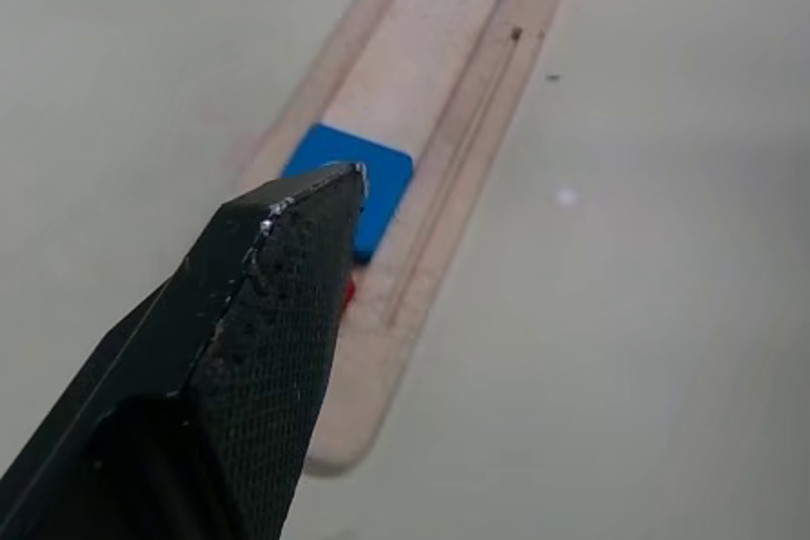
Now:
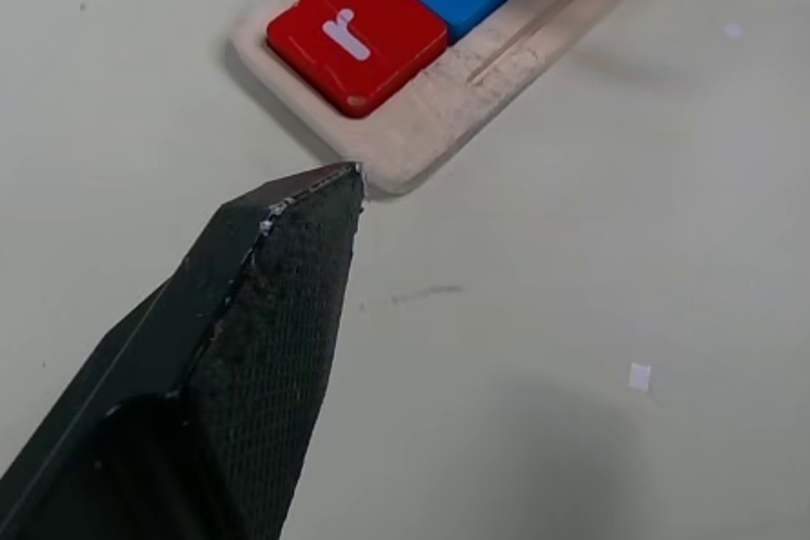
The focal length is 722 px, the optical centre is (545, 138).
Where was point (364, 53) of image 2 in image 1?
hidden
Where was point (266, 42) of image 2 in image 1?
hidden
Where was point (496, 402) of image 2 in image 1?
out of view
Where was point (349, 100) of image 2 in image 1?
hidden
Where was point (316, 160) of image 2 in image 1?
hidden
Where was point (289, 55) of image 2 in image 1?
hidden
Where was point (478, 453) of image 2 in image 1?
out of view
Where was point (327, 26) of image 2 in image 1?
hidden
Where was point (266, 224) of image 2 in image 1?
on the gripper
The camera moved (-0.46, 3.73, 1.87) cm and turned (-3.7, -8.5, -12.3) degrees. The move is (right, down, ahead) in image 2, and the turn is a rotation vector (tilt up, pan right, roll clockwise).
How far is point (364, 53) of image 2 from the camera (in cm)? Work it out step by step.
Same point in image 1: hidden, so can't triangulate
Depth by eye ~ 16.8 cm
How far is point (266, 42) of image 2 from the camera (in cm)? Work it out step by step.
Same point in image 1: hidden, so can't triangulate
Depth by eye ~ 17.1 cm
